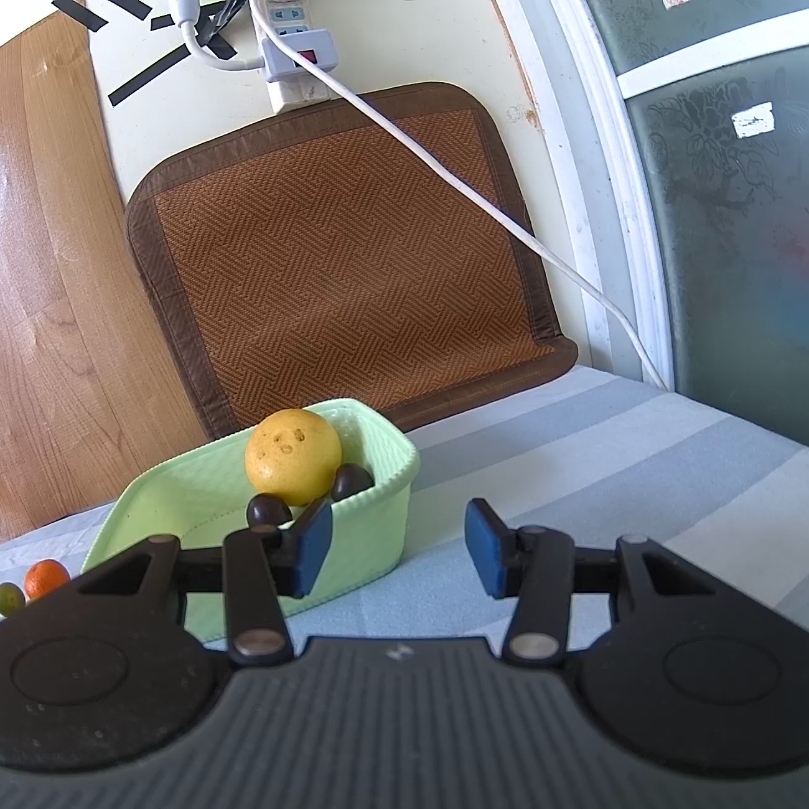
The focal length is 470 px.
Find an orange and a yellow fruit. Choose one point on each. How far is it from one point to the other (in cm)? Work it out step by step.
Orange: pixel (49, 574), depth: about 24.0 cm
Yellow fruit: pixel (294, 450), depth: about 27.2 cm
Gap in the image plane: about 20.3 cm
Depth gap = 27.2 - 24.0 = 3.2 cm
Straight-line distance = sqrt(gap in the image plane^2 + depth gap^2) = sqrt(20.3^2 + 3.2^2) = 20.6 cm
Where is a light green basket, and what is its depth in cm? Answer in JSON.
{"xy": [197, 495], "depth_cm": 31.1}
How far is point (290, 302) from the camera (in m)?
0.420
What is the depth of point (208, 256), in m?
0.387
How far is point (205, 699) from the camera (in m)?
0.042
